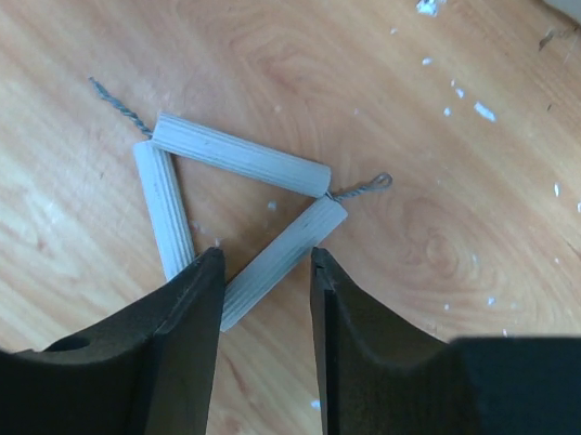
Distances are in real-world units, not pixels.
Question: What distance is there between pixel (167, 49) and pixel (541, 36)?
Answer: The distance separating pixel (167, 49) and pixel (541, 36) is roughly 0.125 meters.

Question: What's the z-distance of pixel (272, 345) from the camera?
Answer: From the lens, pixel (272, 345) is about 0.159 meters away.

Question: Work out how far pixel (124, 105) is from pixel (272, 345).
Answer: The estimated distance from pixel (272, 345) to pixel (124, 105) is 0.092 meters.

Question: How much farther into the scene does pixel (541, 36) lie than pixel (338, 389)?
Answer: Compared with pixel (338, 389), pixel (541, 36) is farther from the lens by 0.080 meters.

